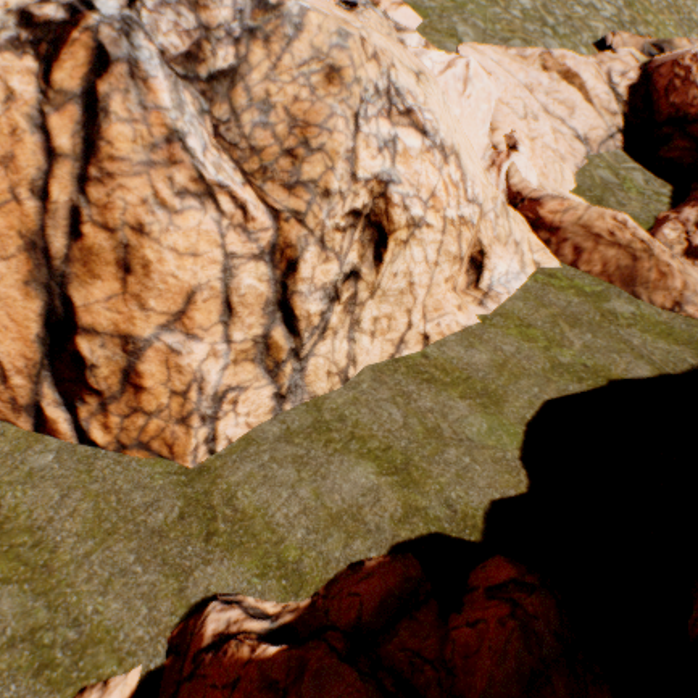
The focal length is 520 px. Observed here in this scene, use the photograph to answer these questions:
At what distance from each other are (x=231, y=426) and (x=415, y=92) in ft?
26.9

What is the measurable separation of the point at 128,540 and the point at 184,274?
16.4 feet

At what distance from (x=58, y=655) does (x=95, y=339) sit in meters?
5.45

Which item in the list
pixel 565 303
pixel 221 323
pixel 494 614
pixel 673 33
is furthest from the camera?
pixel 673 33

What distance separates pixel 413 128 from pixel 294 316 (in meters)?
4.86

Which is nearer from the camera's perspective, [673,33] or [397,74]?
[397,74]

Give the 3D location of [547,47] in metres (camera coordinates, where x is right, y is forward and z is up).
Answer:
(9.89, 26.41, 14.92)

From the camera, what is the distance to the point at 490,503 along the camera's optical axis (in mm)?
10163

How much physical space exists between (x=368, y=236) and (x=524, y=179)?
9.70m

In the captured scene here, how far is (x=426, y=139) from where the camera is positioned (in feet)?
38.5

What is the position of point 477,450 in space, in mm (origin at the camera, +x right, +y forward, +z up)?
(2837, 11156, -2251)

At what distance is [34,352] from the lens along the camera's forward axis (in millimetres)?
10341

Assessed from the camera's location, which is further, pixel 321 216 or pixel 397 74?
pixel 397 74

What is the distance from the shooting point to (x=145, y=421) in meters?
10.4

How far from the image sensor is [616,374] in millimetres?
13292

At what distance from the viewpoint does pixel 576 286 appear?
16.1 m

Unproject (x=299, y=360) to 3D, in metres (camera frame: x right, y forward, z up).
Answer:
(-1.11, 11.54, -0.28)

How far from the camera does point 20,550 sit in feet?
29.5

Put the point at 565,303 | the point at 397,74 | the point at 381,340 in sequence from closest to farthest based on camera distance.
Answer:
the point at 397,74 → the point at 381,340 → the point at 565,303

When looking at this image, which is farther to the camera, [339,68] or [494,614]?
[339,68]

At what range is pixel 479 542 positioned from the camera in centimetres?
951

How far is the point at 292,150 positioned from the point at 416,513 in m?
7.54

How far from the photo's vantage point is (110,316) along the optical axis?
9.99m
